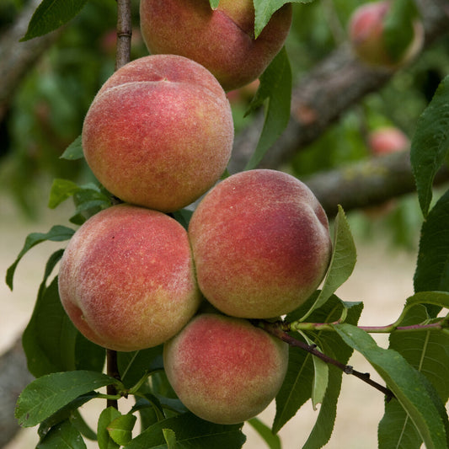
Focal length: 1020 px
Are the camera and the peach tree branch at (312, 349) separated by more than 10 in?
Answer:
Yep.
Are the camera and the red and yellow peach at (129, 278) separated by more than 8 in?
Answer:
Yep.
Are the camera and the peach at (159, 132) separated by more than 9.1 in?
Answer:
Yep.
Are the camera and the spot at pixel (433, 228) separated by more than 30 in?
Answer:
Nope.
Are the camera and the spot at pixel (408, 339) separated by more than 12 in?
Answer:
Yep.
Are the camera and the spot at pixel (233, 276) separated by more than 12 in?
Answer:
Yep.
